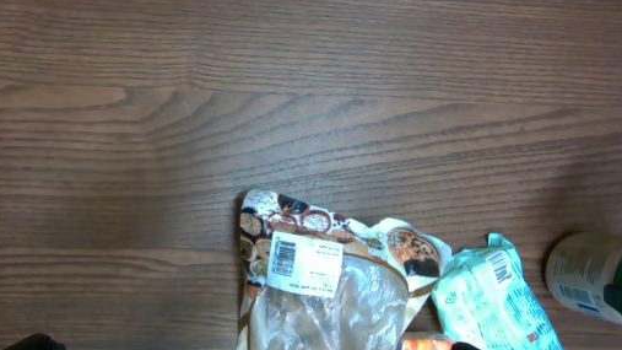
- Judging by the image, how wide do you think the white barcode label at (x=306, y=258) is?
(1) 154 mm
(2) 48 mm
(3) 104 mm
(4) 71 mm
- (2) 48 mm
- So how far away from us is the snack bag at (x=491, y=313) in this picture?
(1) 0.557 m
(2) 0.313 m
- (2) 0.313 m
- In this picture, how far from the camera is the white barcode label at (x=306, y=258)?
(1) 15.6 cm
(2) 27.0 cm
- (2) 27.0 cm
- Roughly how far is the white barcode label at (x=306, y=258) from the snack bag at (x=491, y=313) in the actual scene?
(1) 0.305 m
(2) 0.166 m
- (2) 0.166 m
